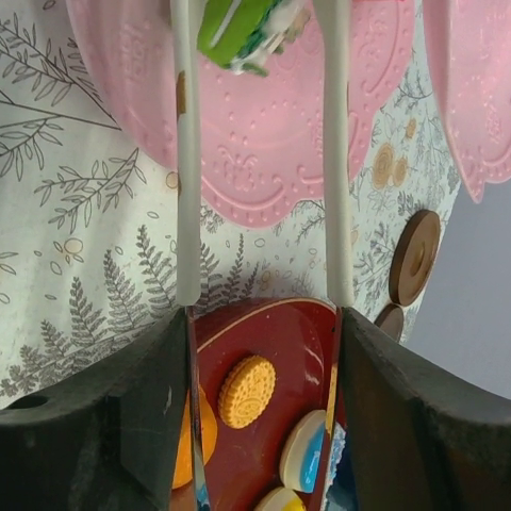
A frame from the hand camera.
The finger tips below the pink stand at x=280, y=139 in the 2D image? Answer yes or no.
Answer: Yes.
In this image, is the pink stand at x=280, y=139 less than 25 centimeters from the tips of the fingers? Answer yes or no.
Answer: Yes
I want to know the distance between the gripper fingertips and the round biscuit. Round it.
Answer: My estimate: 16 centimeters.
